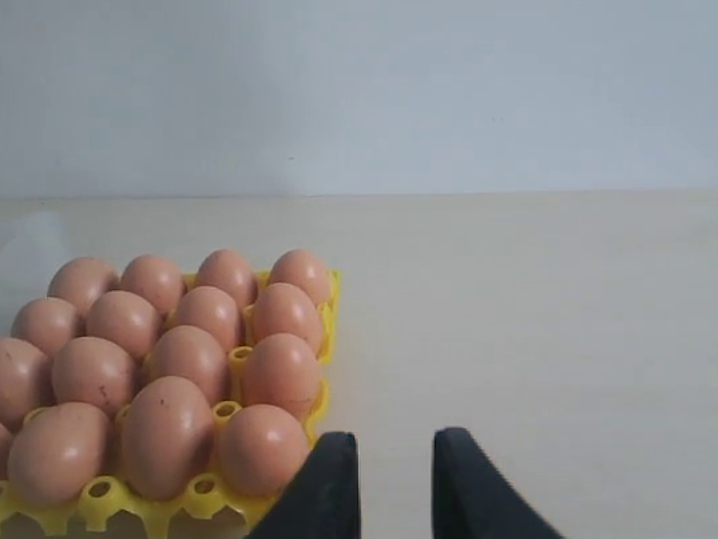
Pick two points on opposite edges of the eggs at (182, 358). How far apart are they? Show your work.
Physical size: about 4.1 cm
Edge pixels: (152, 350), (228, 372)
Apparent size = sqrt((228 - 152)^2 + (372 - 350)^2) = 79 px
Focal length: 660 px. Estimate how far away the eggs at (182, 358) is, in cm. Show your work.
Depth = focal length * physical size / apparent size = 660 * 4.1 / 79 = 34.3 cm
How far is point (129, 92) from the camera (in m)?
0.66
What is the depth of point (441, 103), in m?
0.65
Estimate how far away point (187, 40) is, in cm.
62.8
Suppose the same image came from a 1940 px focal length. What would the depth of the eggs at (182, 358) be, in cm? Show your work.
Depth = focal length * physical size / apparent size = 1940 * 4.1 / 79 = 100.7 cm
